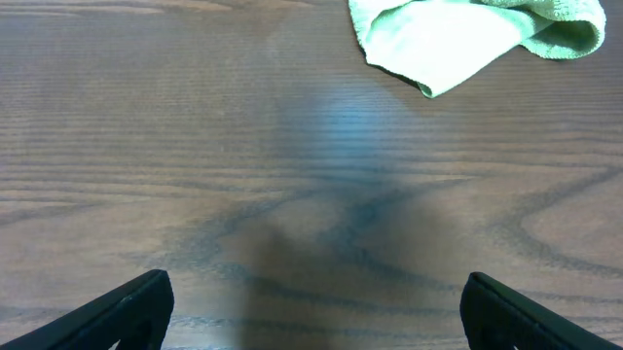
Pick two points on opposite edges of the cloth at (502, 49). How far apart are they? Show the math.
Real span ≈ 18.9 cm
Edges: (363, 49), (596, 49)
Span in the image = 596 − 363 = 233 px
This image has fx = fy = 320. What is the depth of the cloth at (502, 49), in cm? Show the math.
Distance = focal length × real span ÷ span in the image = 320 × 18.9 ÷ 233 = 26.0 cm
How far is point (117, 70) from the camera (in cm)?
25.6
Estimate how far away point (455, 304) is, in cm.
18.5
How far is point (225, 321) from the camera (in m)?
0.180
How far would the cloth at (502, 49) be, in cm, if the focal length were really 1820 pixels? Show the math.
Distance = focal length × real span ÷ span in the image = 1820 × 18.9 ÷ 233 = 147.6 cm
